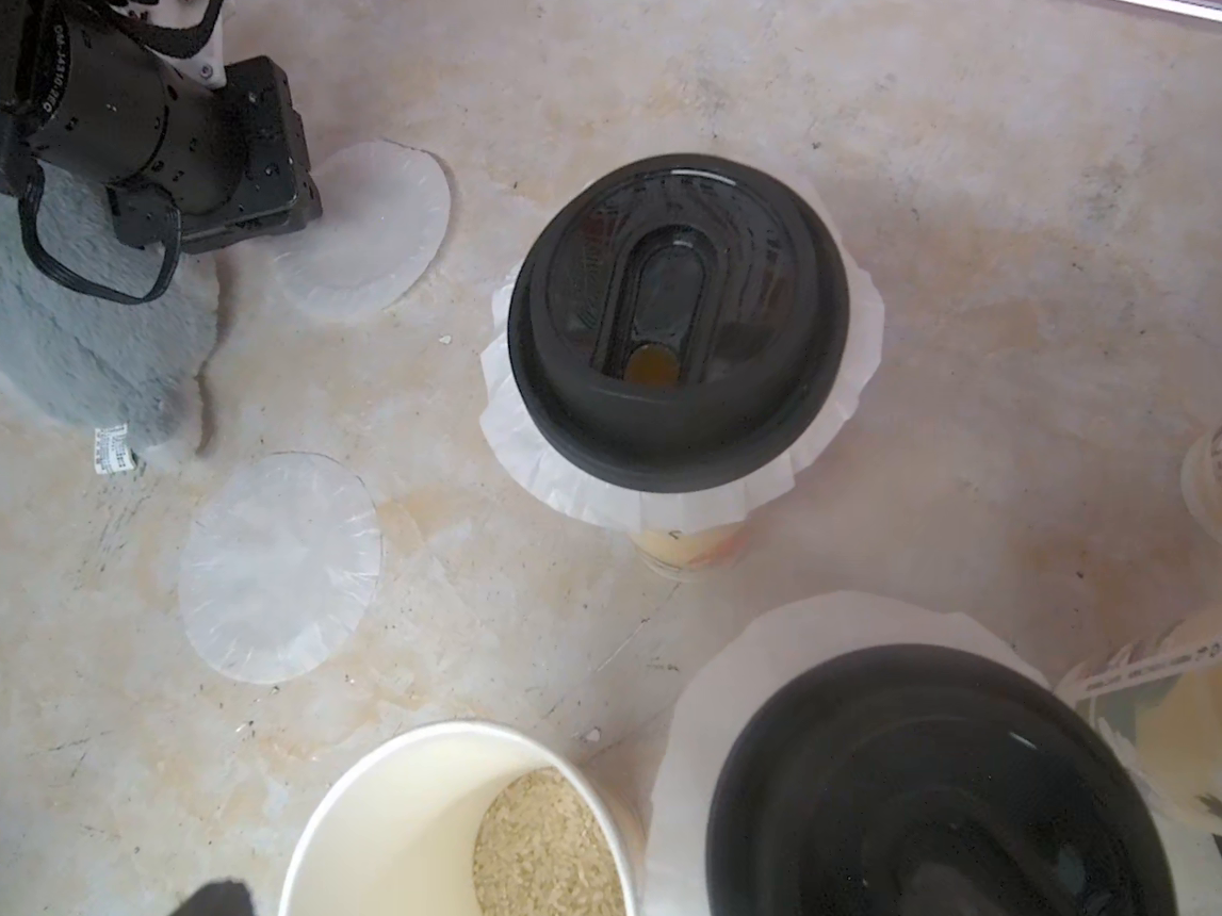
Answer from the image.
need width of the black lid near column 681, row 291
roughly 83 mm
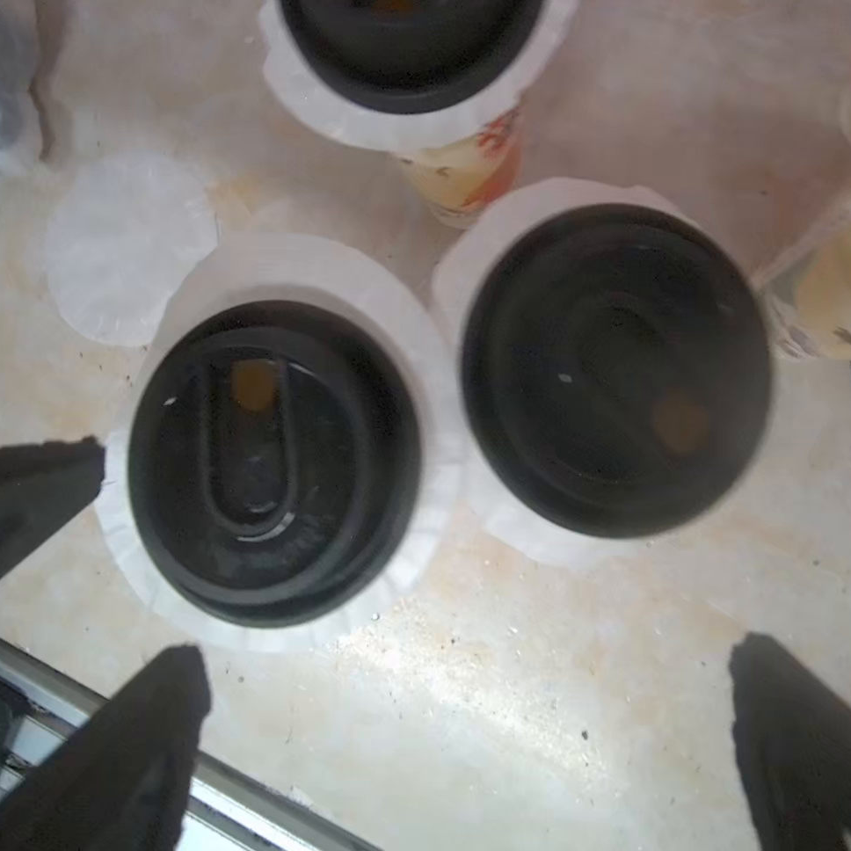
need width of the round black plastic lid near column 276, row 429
roughly 83 mm
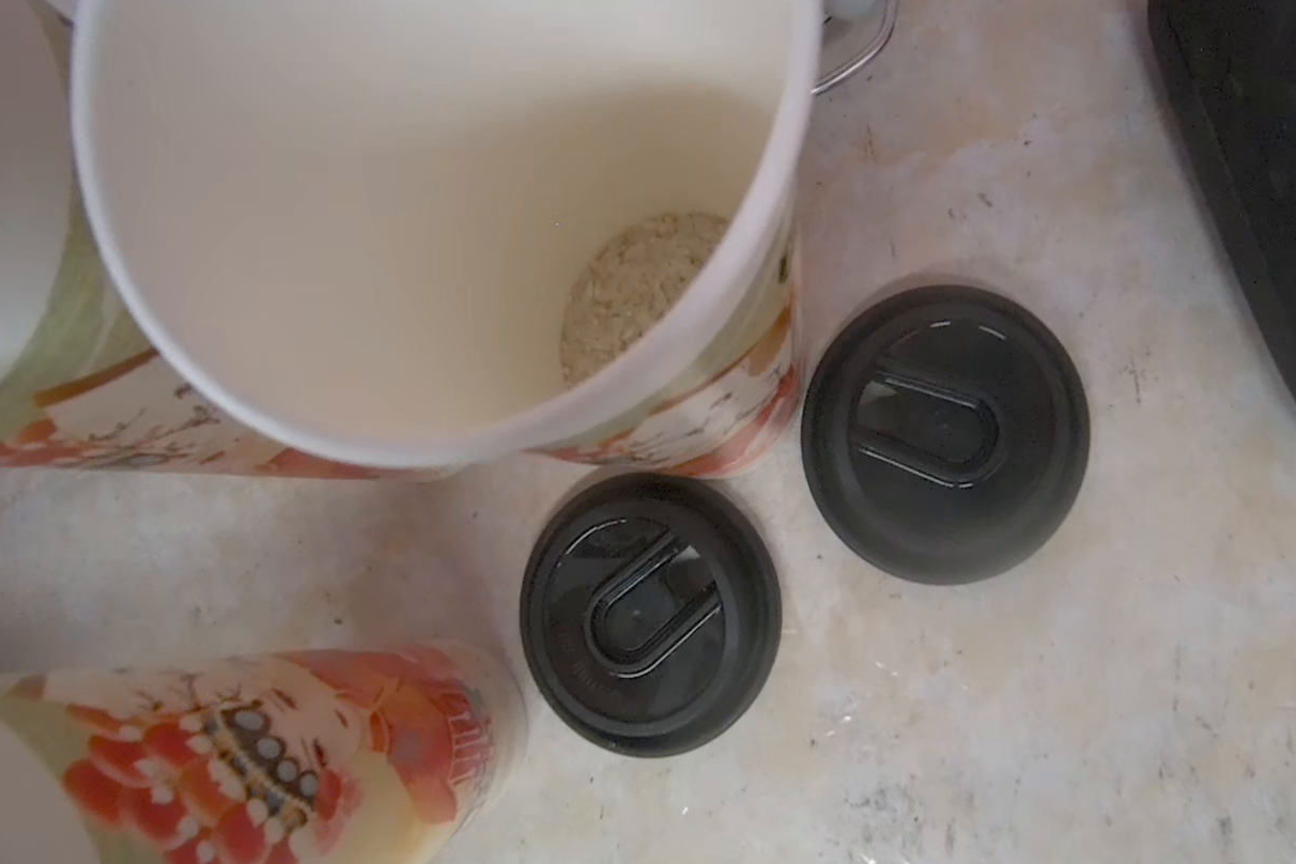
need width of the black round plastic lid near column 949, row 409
roughly 87 mm
